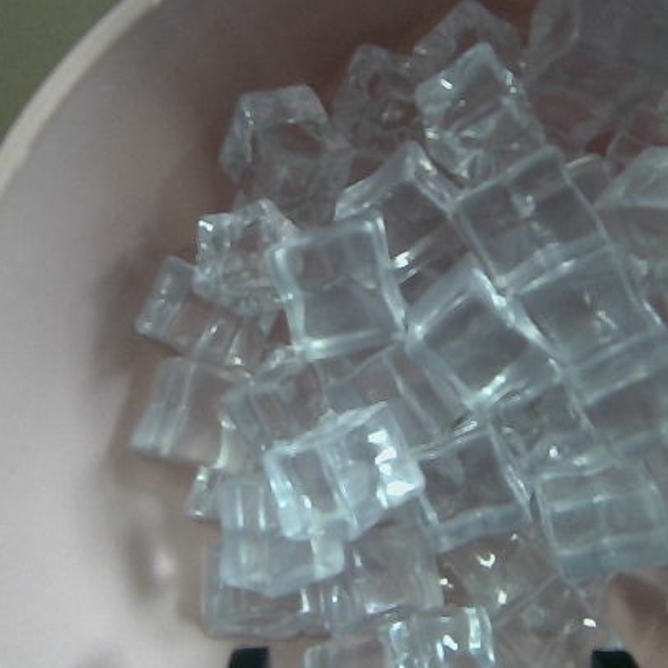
### Would a finger opening of 9 mm be wide enough for the ice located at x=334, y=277? (yes/no)
No.

### For moving the pink bowl located at x=68, y=545 to the ice, state the direction in the image: up or down.
Up.

### Is the ice sitting left or right of the pink bowl located at x=68, y=545 in the photo?
Right.

